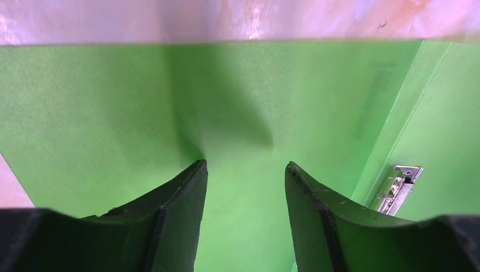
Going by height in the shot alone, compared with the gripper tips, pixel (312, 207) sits lower.
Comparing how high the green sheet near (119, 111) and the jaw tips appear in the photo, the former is higher.
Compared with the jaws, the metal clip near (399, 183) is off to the right.
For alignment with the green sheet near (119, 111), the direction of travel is left.
